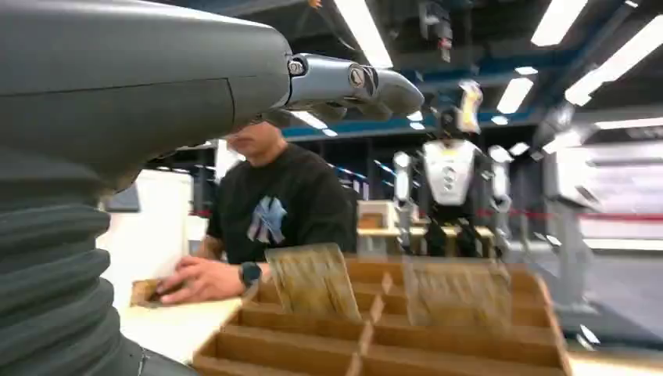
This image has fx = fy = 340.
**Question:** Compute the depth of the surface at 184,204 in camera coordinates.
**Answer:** Around 70.5 cm.

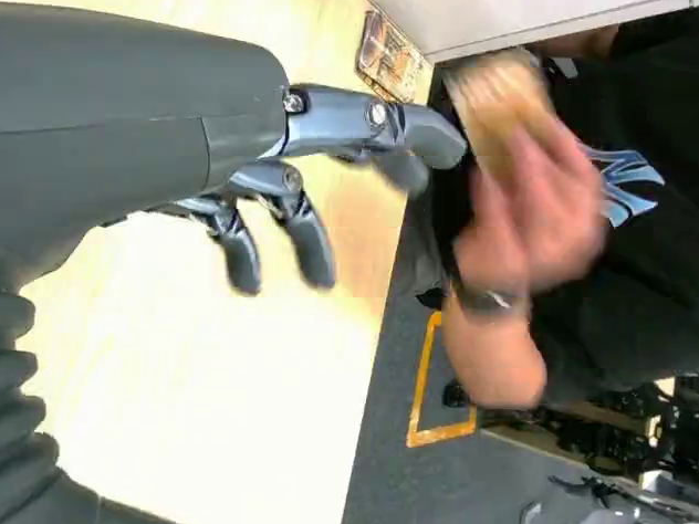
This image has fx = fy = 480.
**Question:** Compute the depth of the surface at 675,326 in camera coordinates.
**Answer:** Around 43.6 cm.

